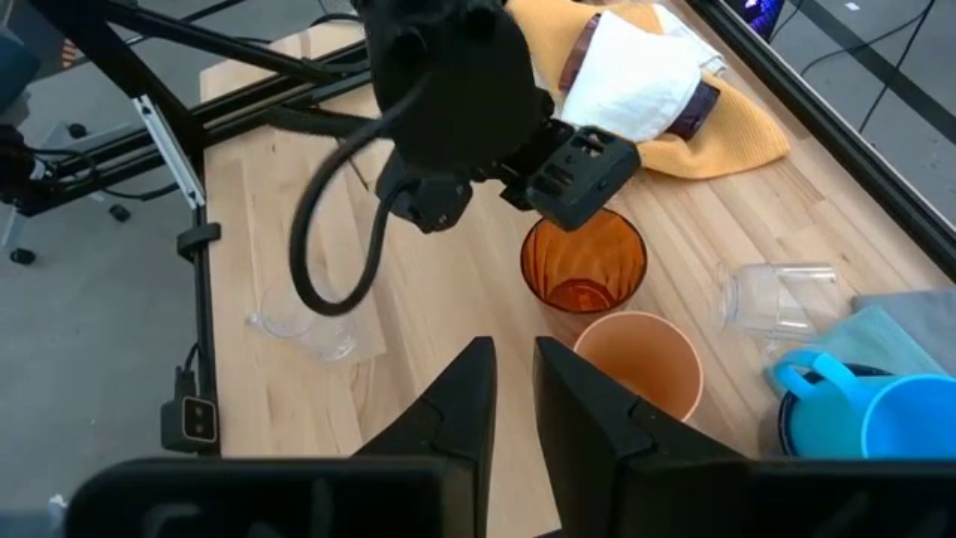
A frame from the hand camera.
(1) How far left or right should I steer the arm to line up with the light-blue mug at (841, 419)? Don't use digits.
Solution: right: two hundred thirteen millimetres
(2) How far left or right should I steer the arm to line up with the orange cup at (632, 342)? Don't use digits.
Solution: right: ninety-eight millimetres
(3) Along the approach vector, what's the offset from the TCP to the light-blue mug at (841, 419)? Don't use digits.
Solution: one hundred forty-seven millimetres
